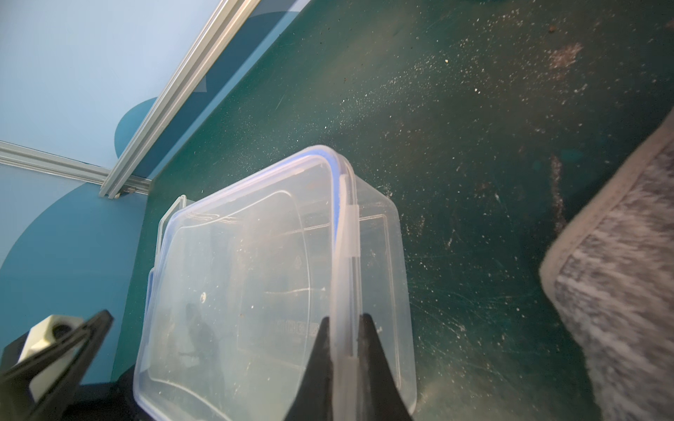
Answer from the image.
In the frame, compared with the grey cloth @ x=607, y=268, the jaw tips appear lower.
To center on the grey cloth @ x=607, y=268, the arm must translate right.
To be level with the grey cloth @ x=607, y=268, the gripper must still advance 1.1 centimeters.
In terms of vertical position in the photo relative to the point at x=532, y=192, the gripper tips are further down.
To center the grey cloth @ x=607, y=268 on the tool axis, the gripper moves 10.7 centimeters to the right and 2.2 centimeters up.
